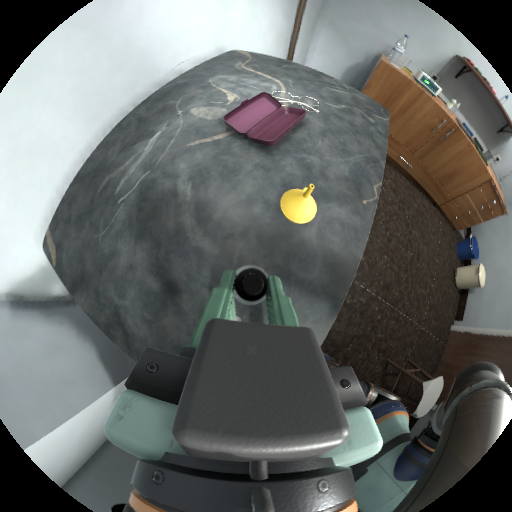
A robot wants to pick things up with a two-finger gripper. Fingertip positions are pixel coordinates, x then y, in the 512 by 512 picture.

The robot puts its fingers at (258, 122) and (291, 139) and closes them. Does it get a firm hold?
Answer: Yes

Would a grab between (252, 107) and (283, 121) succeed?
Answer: No

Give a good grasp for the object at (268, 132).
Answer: [[264, 117], [298, 133]]

